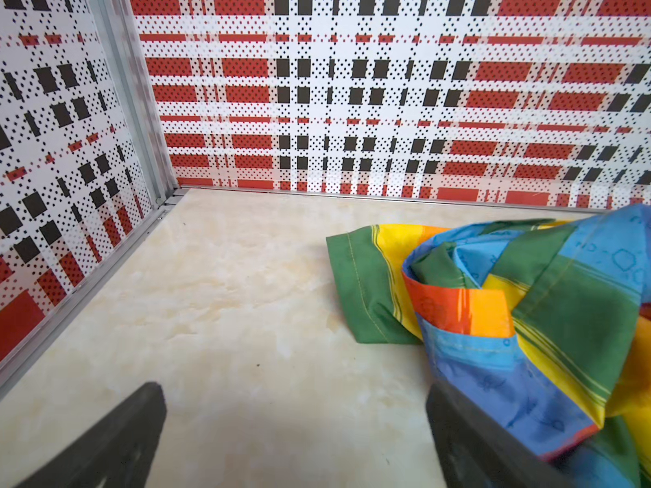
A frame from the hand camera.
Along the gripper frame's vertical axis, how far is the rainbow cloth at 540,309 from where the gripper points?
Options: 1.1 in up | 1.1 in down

1.1 in down

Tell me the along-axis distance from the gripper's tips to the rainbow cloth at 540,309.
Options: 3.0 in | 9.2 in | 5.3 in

3.0 in

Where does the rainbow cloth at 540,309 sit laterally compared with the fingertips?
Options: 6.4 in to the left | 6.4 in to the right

6.4 in to the right

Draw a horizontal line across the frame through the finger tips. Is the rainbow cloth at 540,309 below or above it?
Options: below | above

above

